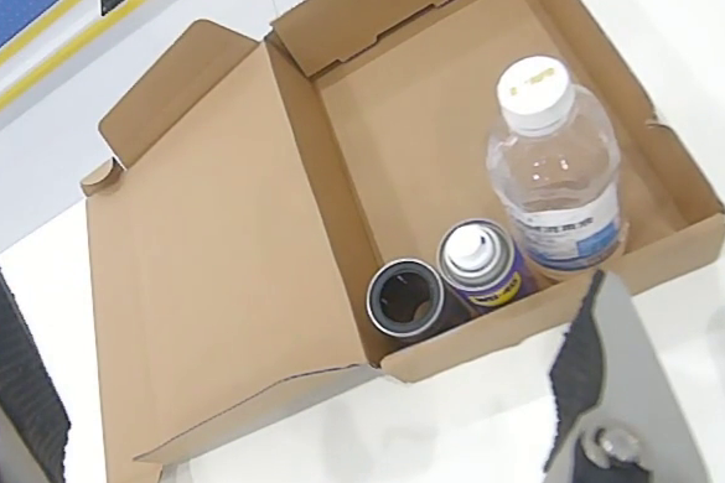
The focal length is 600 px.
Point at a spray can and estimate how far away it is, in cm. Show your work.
Pixel: (480, 260)
Edges: (447, 282), (517, 247)
Apparent span = √((517 − 447)² + (282 − 247)²) = 78 px
Actual span ≈ 4.2 cm
Depth = focal length × actual span ÷ apparent span = 600 × 4.2 ÷ 78 = 32.3 cm
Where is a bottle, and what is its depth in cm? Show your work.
Pixel: (552, 143)
Edges: (487, 166), (618, 161)
Apparent span = √((618 − 487)² + (166 − 161)²) = 131 px
Actual span ≈ 6.0 cm
Depth = focal length × actual span ÷ apparent span = 600 × 6.0 ÷ 131 = 27.5 cm
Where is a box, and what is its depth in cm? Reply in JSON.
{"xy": [309, 156], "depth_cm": 46.6}
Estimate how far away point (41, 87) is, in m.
2.44
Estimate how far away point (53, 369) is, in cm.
60.8
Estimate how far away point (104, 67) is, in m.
2.25
